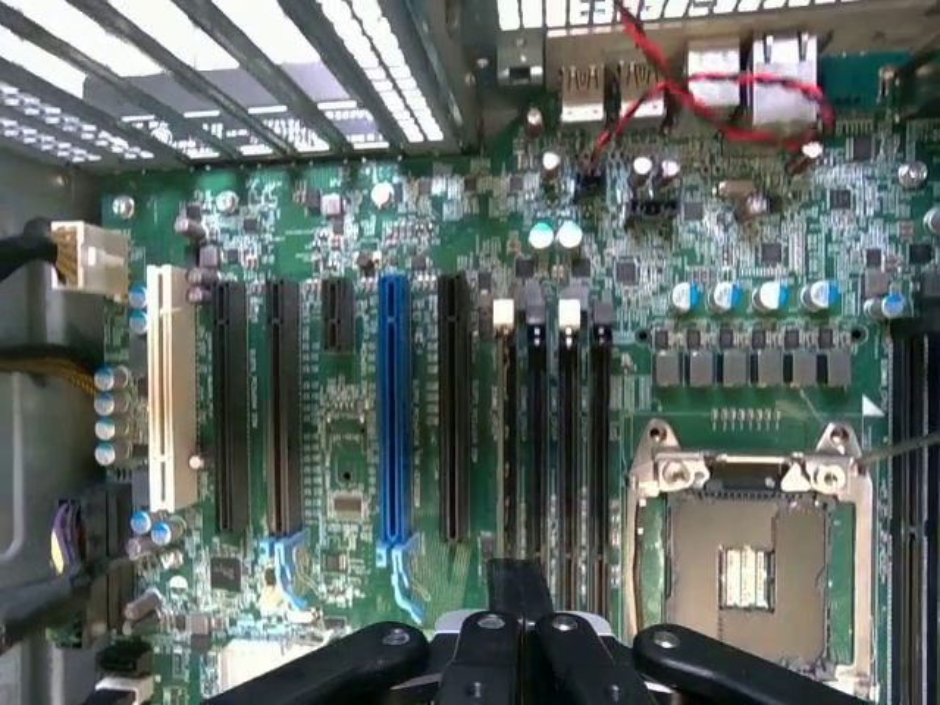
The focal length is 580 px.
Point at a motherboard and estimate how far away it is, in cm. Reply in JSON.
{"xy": [389, 375], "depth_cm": 19.5}
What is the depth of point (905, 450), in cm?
16.0
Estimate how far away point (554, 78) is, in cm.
18.2
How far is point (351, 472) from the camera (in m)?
0.208
